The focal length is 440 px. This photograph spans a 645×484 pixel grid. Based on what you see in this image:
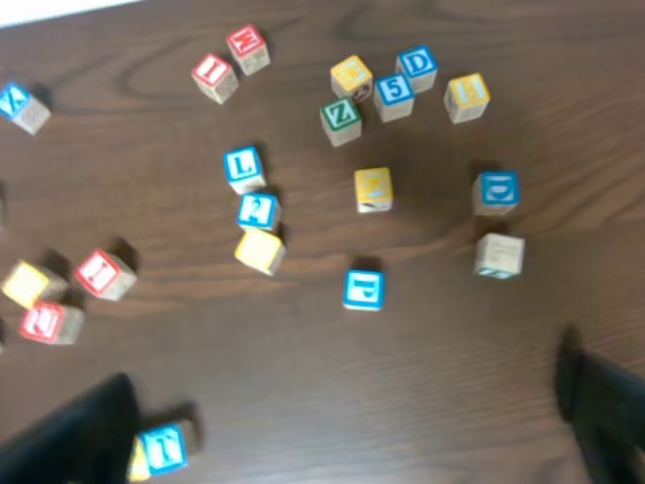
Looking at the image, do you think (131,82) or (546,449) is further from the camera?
(131,82)

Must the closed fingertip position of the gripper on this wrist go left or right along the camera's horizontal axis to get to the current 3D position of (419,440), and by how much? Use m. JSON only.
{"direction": "right", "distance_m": 0.078}

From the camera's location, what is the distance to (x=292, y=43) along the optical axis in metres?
0.46

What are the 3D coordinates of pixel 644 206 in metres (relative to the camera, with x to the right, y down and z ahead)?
(0.298, -0.033, 0.390)

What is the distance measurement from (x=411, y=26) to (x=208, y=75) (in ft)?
0.72

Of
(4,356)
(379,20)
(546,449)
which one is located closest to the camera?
(546,449)

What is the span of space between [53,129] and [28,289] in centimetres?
17.6

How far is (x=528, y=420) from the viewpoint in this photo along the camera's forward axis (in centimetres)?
35.3

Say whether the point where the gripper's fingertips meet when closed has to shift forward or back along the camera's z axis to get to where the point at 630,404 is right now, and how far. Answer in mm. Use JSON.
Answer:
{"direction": "back", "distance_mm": 23}

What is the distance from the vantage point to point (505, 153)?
413mm

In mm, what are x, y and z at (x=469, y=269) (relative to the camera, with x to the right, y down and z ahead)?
(133, 25, 388)

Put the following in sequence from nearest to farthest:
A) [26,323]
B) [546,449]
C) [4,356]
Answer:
[546,449]
[26,323]
[4,356]

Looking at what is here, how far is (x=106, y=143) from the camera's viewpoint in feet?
1.47

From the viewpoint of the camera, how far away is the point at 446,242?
1.299ft

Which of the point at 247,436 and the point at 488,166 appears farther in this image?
the point at 488,166

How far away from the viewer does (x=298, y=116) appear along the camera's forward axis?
0.44 meters

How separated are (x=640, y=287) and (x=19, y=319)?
0.56 metres

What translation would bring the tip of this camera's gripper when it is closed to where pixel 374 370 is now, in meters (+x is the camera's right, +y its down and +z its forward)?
(0.042, 0.076, 0.279)

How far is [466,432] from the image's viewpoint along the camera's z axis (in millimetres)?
355

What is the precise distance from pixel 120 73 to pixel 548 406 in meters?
0.53

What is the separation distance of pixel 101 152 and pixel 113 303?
0.15 meters

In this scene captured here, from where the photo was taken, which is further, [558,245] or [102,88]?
[102,88]

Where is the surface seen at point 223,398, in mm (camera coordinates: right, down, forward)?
(-84, 134, 377)

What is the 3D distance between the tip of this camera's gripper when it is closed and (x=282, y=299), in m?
0.30

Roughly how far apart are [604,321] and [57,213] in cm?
51.7

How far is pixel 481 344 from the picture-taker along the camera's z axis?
1.218ft

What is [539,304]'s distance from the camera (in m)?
0.38
